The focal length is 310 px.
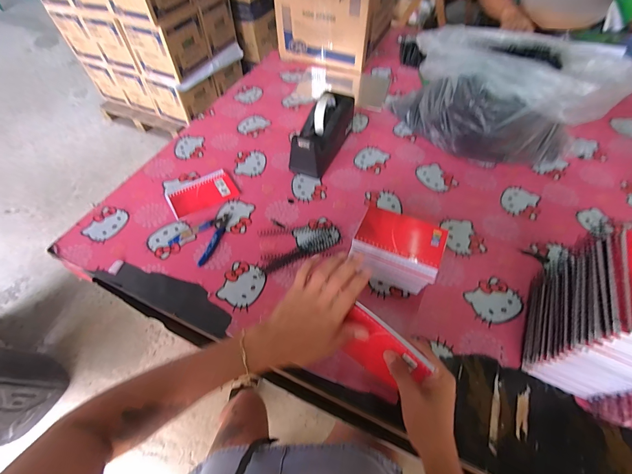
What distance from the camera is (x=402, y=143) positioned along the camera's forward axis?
751 mm

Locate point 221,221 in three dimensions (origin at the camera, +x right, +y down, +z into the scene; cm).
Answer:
(-18.7, -3.1, 60.4)

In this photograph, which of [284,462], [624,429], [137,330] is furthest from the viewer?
[137,330]

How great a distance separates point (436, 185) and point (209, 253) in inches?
19.07

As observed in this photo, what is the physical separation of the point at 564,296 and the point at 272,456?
544 millimetres

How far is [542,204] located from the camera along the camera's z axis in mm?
627

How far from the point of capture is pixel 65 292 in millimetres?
1492

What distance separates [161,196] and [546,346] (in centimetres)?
71.3

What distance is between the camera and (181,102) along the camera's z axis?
6.497 ft

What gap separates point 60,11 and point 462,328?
9.292 feet

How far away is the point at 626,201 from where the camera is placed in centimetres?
63.8

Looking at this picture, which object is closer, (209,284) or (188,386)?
(188,386)

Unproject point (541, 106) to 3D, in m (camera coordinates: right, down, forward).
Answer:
(0.422, -0.245, 0.575)

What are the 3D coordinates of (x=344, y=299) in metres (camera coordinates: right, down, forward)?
(0.036, 0.078, 0.386)

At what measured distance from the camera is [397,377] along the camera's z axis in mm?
365

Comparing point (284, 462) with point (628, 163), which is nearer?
point (284, 462)

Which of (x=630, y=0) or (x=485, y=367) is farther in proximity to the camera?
(x=630, y=0)

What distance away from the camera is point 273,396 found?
124.6cm

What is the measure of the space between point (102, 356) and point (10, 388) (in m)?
0.327

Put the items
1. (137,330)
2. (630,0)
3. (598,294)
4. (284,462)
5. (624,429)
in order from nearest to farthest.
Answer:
(598,294), (624,429), (284,462), (630,0), (137,330)

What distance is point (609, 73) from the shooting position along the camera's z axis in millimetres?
595

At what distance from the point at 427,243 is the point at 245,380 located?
3.378ft

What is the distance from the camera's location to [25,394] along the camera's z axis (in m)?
1.071
